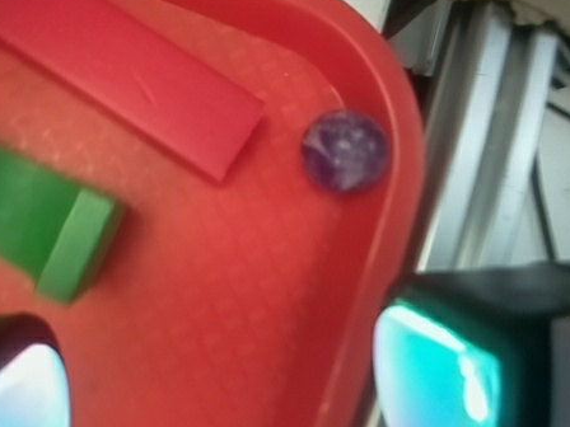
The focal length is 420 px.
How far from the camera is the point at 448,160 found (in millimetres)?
140

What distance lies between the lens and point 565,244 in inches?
6.83

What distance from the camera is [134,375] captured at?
0.129m

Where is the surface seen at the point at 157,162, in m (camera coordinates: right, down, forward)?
(-0.041, -0.017, 0.133)

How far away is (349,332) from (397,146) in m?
0.059

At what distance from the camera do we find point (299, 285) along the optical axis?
0.143 m

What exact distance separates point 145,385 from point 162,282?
33 mm

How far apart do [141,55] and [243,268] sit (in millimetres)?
74

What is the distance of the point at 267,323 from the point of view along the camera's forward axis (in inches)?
5.50

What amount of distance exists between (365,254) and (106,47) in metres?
0.101

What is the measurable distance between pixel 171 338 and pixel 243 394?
0.098 ft

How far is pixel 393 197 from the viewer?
5.28 inches

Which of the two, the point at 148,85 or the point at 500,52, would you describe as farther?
the point at 500,52

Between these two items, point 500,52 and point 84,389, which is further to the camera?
point 500,52

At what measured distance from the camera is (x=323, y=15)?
131mm

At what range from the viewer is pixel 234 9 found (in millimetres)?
134

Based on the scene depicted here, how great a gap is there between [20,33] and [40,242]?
0.063 m

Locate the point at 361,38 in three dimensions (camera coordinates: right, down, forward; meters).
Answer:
(0.025, -0.056, 0.134)

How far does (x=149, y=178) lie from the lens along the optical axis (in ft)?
0.434

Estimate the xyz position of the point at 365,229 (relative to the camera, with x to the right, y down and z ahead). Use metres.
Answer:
(0.025, 0.005, 0.137)

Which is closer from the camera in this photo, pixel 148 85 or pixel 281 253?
pixel 148 85
